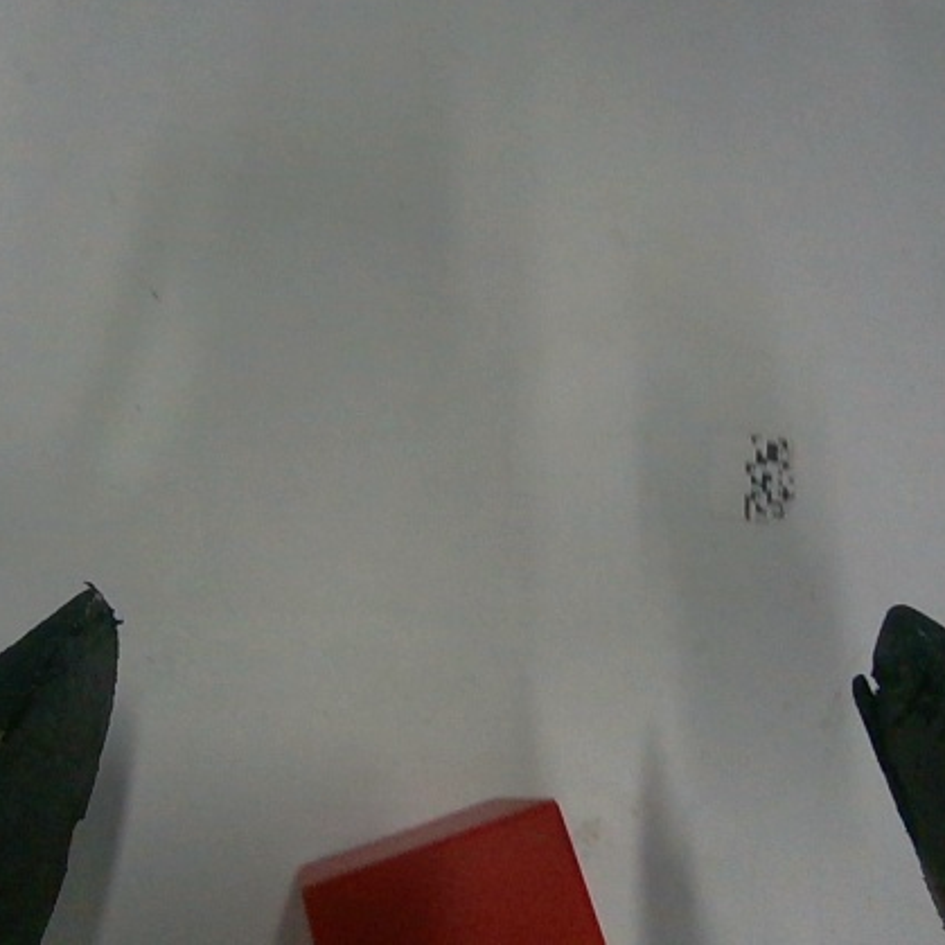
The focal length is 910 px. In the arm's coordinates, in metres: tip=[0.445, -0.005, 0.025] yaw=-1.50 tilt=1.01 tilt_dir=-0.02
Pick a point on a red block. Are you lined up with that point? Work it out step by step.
Red block: at (454, 880)
Spot straight below the gripper: (417, 711)
Error right in the image ~ 0.002 m
Error up in the image ~ -0.025 m
Image right, in the arm's axes = (cos(yaw), sin(yaw)) = (cos(-1.50), sin(-1.50)) = (0.071, -0.997)
Image up, in the arm's axes = (-sin(yaw), cos(yaw)) = (0.997, 0.071)
Move = error right * image right + error up * image up = 0.002 * (0.071, -0.997) + (-0.025) * (0.997, 0.071) = (-0.025, -0.004) m
Goal = tip + move = (0.445, -0.005) + (-0.025, -0.004) = (0.420, -0.009) m
Length of the move = sqrt((-0.025)**2 + (-0.004)**2) = 0.025 m
Lined up (within 0.02 m)? 0.025 >= 0.02, so no
